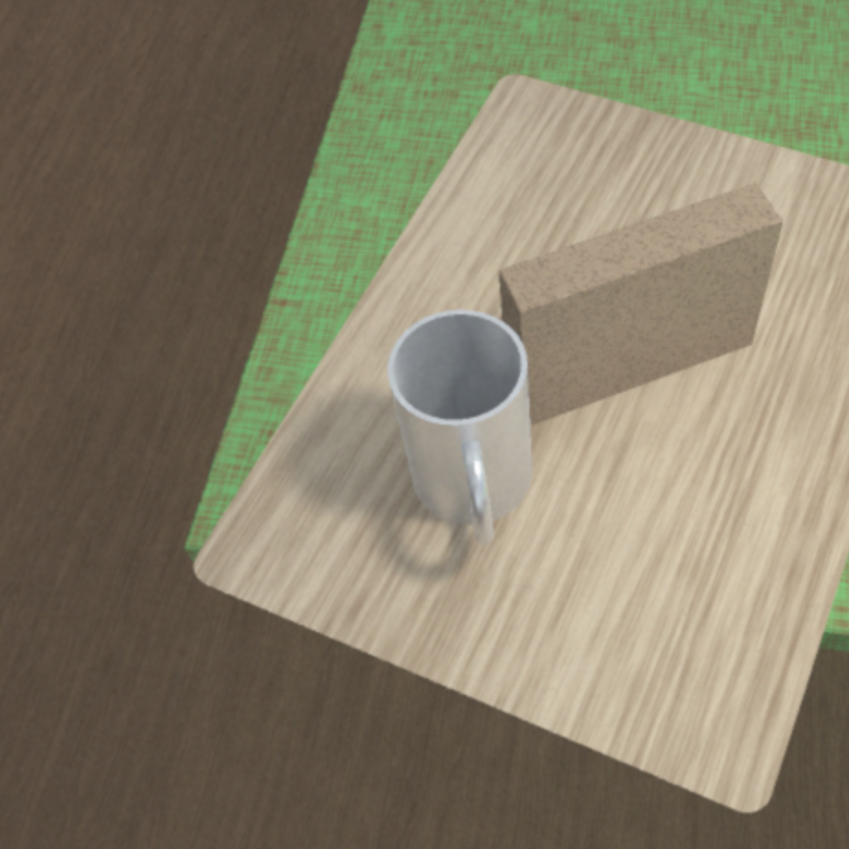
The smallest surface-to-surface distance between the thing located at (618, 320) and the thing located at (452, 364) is 0.3 inches.
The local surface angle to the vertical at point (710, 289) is 0°.
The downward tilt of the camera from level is 58°.
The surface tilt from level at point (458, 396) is 90°.
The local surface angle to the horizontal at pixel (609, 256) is 0°.
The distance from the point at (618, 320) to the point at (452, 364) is 3.8 inches.
